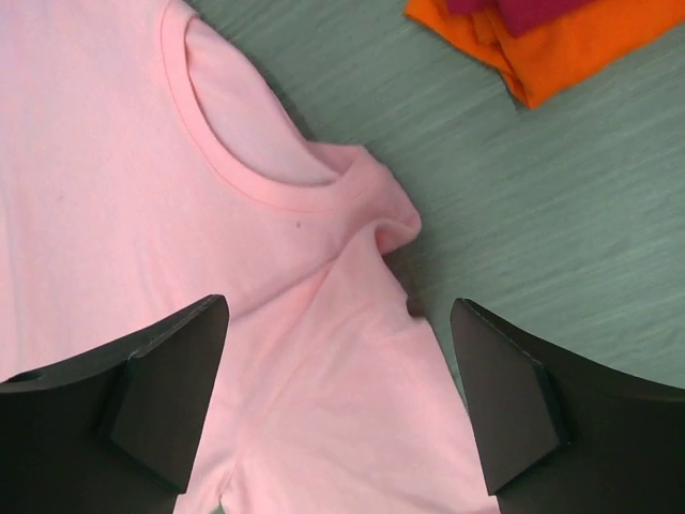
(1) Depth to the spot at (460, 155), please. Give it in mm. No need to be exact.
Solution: 229 millimeters
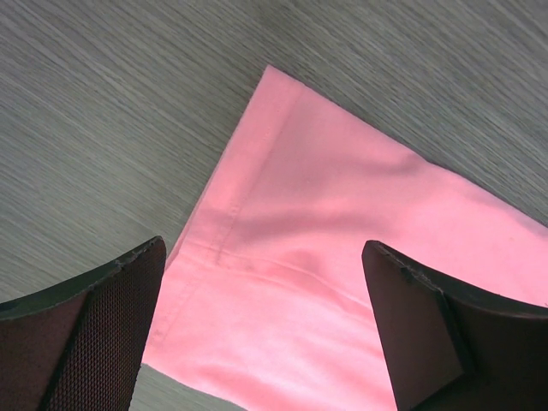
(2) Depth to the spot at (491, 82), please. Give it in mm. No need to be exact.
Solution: 189 millimeters
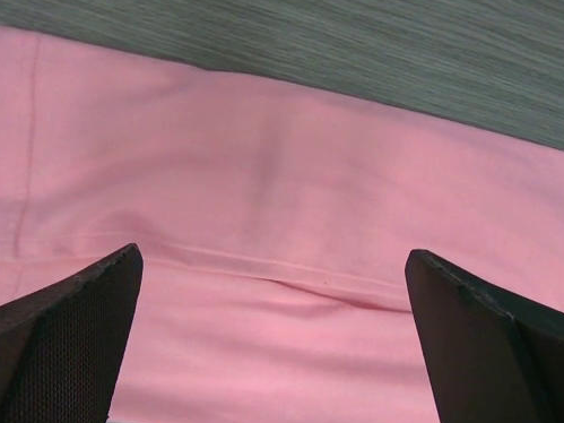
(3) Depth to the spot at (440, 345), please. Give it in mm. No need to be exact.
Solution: 120 millimeters
